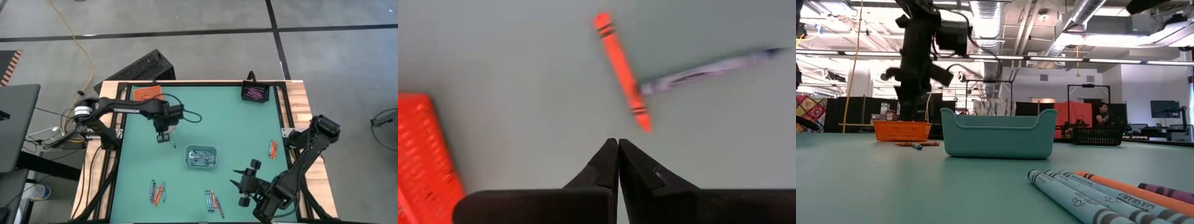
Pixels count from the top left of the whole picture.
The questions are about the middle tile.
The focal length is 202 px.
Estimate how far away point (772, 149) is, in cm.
14.6
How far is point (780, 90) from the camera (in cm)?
13.0
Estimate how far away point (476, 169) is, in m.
0.173
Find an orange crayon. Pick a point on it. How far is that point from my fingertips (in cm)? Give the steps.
Where the fingertips would meet: pixel (617, 149), depth: about 11.0 cm
Orange crayon: pixel (622, 70), depth: about 13.2 cm
Forward = object depth - fingertip depth = 13.2 - 11.0 = 2.2 cm
Right of the fingertips: about 0.5 cm
Down from the fingertips: about -4.8 cm
Straight-line distance = sqrt(forward^2 + right^2 + down^2) = sqrt(2.2^2 + 0.5^2 + (-4.8)^2) = 5.3 cm
